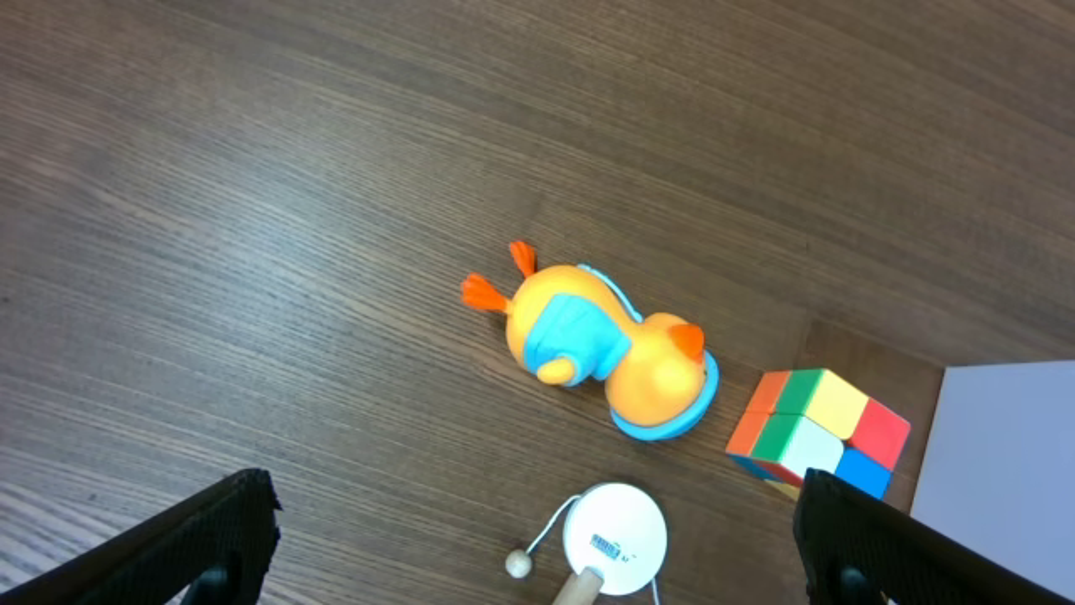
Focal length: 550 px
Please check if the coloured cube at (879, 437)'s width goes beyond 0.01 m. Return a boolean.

true

